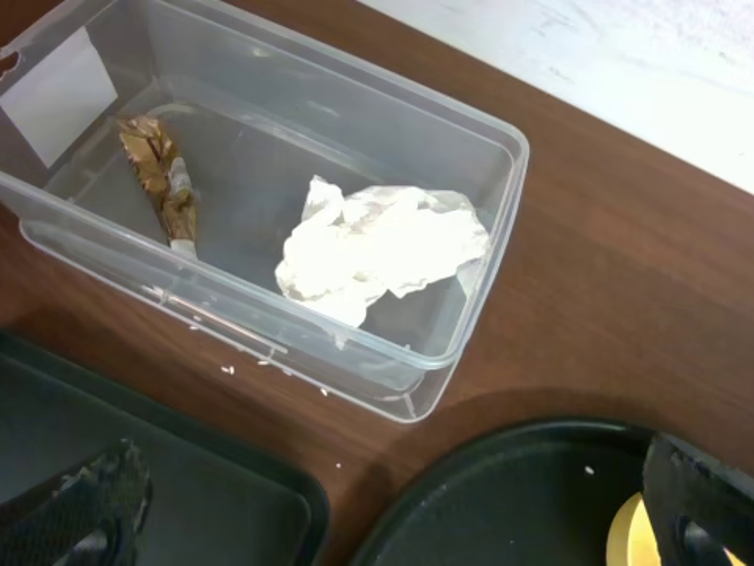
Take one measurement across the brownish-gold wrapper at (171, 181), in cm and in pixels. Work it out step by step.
True span ≈ 3.4 cm
Opposite edges: (146, 194), (186, 174)
Apparent span = sqrt((186 - 146)^2 + (194 - 174)^2) = 45 px
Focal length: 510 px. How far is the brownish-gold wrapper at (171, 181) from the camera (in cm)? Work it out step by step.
Distance = focal length * true span / apparent span = 510 * 3.4 / 45 = 38.5 cm
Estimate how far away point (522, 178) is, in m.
0.330
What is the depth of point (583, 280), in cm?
43.5
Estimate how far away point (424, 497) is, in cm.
32.9
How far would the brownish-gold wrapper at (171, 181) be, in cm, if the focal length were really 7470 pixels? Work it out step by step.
Distance = focal length * true span / apparent span = 7470 * 3.4 / 45 = 564.4 cm
